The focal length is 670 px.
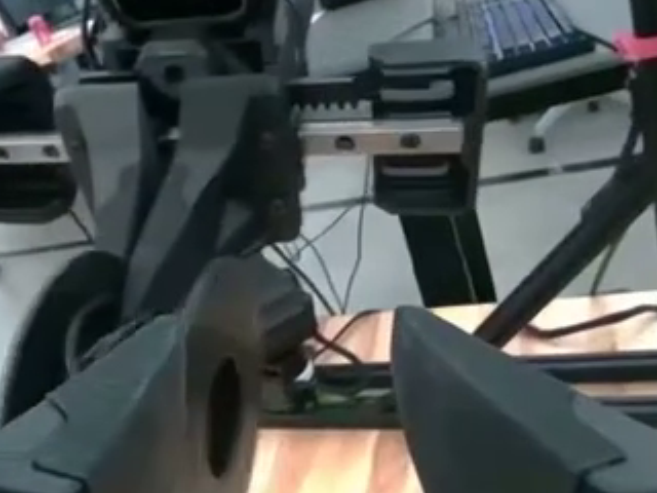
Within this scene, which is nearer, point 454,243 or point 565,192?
point 454,243

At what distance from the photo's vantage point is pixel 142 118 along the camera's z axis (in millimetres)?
191

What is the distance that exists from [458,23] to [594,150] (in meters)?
1.688

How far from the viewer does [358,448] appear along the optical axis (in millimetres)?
638

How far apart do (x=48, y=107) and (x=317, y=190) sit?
284.0cm

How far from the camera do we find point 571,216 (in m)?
2.298

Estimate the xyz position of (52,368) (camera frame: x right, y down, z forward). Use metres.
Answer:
(-0.057, 0.025, 0.131)

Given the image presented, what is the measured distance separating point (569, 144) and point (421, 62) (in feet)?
8.752

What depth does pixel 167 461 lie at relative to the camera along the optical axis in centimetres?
8.2

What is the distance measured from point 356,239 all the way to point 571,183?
780 millimetres

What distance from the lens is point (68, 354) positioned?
135 mm

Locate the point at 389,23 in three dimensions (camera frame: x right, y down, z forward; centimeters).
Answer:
(9.0, -34.5, 103.7)

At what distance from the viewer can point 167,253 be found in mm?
162

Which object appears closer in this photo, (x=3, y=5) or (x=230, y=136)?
(x=230, y=136)

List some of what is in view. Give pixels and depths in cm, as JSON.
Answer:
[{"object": "disc", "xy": [214, 403], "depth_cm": 13.8}]

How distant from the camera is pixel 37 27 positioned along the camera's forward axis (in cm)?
273.1

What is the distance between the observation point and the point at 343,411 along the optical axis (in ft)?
2.173

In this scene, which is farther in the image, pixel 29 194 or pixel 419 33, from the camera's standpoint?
pixel 419 33
